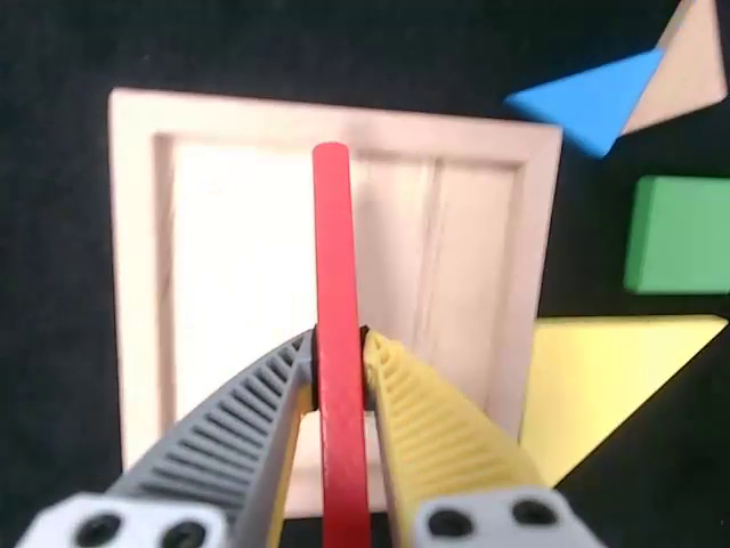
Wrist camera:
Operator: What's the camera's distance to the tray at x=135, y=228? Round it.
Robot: Approx. 15 cm.
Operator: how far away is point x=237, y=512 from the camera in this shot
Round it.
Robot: Approx. 8 cm.
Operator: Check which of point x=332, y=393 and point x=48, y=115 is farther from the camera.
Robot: Point x=48, y=115.
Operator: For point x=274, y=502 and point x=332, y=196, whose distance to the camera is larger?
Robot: Point x=332, y=196.
